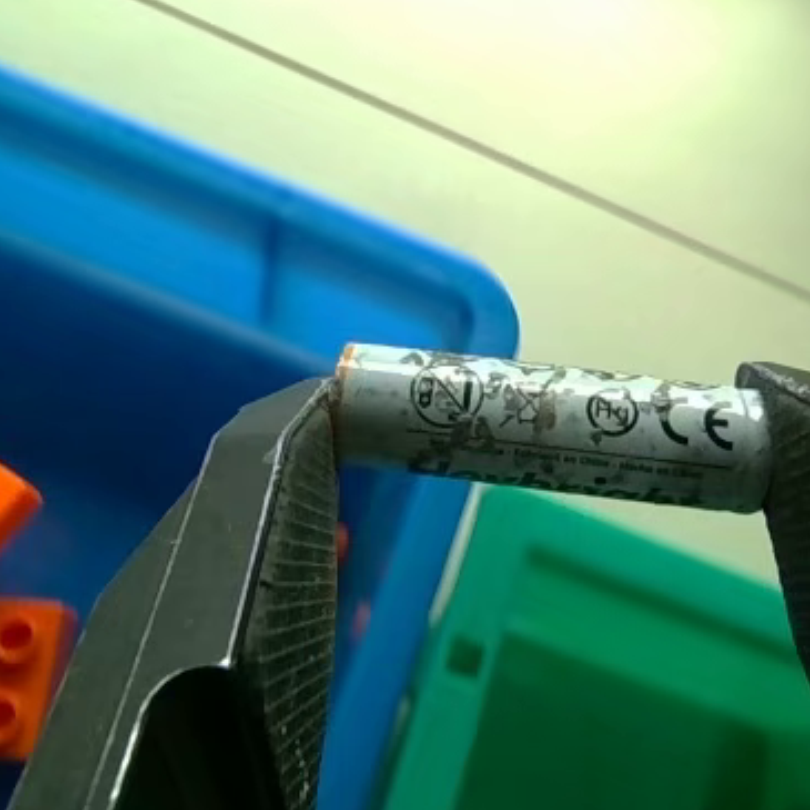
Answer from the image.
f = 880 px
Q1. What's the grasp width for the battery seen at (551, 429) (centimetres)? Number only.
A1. 1.4

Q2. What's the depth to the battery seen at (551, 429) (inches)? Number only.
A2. 3.7

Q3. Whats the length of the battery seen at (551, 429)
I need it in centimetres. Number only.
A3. 4.6

